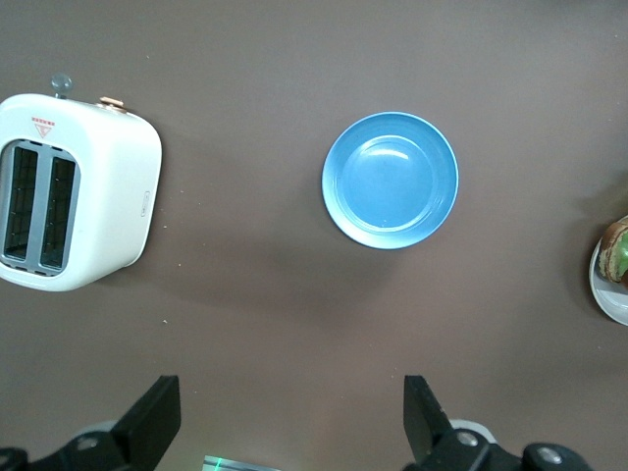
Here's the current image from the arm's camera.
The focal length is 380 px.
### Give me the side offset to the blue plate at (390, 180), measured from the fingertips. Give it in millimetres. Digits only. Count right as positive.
+118

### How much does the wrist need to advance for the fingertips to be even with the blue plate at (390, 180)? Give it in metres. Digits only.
0.417

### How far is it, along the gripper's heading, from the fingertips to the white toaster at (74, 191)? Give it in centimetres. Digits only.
26.3

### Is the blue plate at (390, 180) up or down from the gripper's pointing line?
up

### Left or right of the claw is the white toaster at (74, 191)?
left

